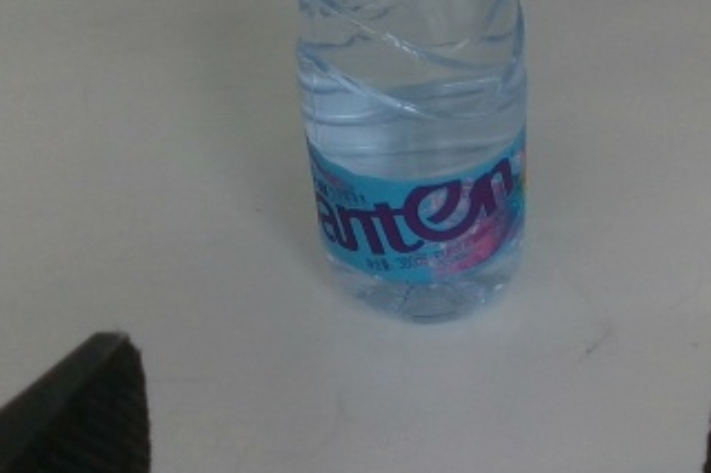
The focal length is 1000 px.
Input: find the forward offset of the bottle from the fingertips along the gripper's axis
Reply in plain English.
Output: That'd be 5.8 in.
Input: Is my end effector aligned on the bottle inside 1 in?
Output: yep
